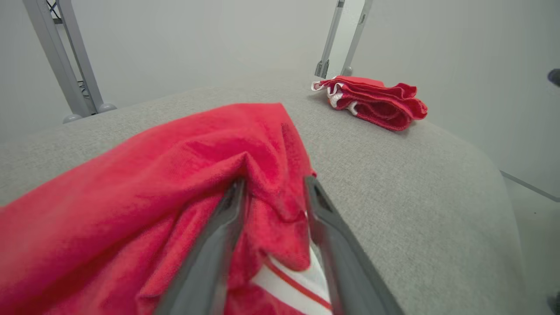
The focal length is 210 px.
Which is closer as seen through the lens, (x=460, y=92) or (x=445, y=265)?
(x=445, y=265)

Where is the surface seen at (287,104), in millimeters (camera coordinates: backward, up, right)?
(-322, 94, 11)

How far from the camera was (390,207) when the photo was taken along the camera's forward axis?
198 millimetres

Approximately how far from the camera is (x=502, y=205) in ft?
0.81

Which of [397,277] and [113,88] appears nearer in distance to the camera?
[397,277]

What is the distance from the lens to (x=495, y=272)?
0.592 feet

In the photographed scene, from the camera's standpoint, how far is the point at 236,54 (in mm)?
695

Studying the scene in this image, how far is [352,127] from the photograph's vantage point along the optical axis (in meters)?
0.30

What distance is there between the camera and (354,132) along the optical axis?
0.954ft

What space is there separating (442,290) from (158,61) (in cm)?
67.0

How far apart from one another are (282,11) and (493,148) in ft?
2.90

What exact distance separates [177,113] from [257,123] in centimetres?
19.4

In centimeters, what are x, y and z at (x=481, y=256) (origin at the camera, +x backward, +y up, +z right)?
(-18.9, -8.2, 18.5)

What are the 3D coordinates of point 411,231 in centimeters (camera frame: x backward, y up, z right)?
(-18.6, -5.6, 11.6)

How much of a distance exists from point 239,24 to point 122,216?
724mm

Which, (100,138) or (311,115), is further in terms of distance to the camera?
(311,115)

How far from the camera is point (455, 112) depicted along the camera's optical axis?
77.4 cm

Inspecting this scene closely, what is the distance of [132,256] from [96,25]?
21.40 inches

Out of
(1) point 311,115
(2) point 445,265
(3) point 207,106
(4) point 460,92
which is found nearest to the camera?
(2) point 445,265

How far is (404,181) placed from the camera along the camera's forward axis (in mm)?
234

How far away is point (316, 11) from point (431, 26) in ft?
1.42

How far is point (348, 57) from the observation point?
0.99 m

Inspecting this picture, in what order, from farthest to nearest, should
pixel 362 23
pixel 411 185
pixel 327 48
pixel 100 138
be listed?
pixel 327 48 → pixel 362 23 → pixel 411 185 → pixel 100 138
